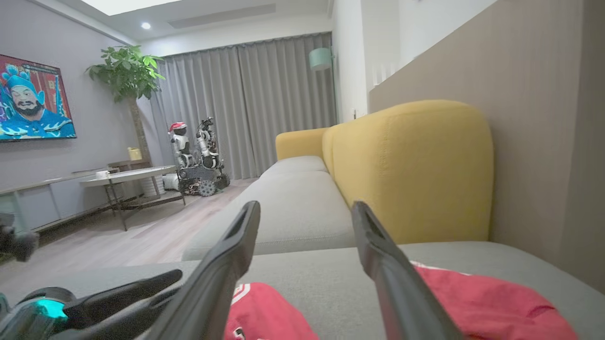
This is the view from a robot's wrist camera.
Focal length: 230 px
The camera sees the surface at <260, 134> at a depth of 3.81 m.
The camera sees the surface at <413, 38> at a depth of 1.51 m.
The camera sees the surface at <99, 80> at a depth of 2.79 m.
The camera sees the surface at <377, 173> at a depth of 0.60 m.
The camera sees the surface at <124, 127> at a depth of 3.14 m.
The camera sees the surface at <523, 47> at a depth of 0.46 m.
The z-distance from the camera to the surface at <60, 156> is 2.27 m.
